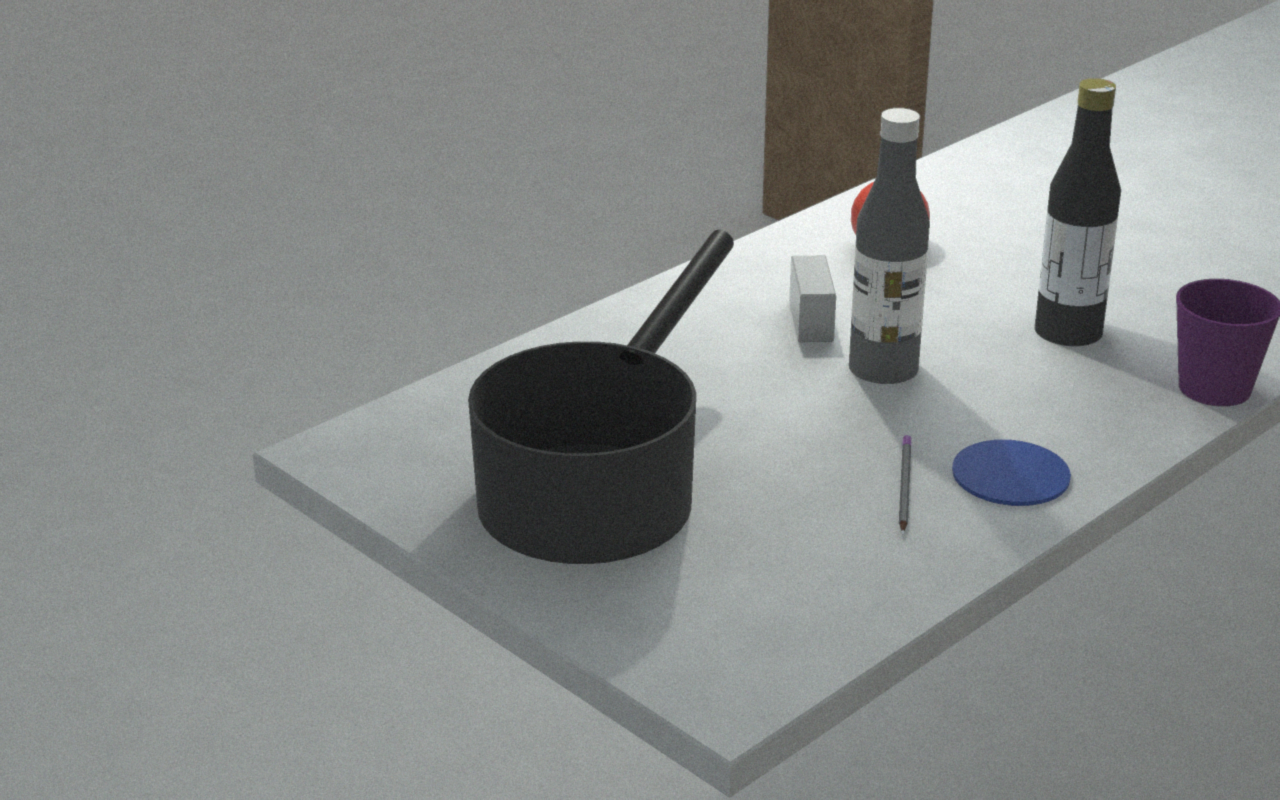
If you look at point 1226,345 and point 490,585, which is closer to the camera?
point 490,585

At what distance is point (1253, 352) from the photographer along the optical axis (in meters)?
1.632

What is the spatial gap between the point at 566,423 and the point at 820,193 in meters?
1.929

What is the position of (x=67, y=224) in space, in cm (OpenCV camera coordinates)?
(-101.4, -31.1, 355.2)

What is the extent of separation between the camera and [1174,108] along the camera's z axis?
7.311 feet

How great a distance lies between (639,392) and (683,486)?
11.2cm

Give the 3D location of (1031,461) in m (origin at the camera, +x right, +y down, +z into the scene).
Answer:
(0.309, 0.049, 1.583)

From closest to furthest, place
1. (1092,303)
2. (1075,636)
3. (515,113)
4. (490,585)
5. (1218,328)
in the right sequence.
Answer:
(490,585), (1218,328), (1092,303), (1075,636), (515,113)

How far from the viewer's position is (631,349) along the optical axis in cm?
155.6

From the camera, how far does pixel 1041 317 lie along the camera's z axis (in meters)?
1.761

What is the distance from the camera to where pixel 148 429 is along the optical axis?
294.3 centimetres

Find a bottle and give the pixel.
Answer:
[890, 261]

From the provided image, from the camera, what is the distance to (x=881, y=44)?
10.601 feet

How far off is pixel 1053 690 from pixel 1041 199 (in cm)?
68.3

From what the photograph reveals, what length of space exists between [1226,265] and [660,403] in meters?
0.644

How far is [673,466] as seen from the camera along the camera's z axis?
1.464 m

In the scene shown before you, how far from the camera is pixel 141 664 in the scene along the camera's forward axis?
96.85 inches
